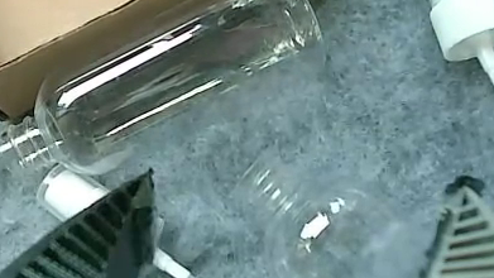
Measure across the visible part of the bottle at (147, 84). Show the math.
True span ≈ 10.8 cm
Edge pixels: (15, 151), (308, 5)
Span in the image = √((308 − 15)² + (151 − 5)²) = 327 px
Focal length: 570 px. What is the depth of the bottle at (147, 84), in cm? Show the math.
Depth = focal length × true span ÷ span in the image = 570 × 10.8 ÷ 327 = 18.8 cm
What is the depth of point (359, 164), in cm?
19.6
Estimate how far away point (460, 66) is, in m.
0.20
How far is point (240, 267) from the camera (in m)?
0.19
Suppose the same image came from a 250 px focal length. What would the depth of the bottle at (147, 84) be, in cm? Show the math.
Depth = focal length × true span ÷ span in the image = 250 × 10.8 ÷ 327 = 8.3 cm
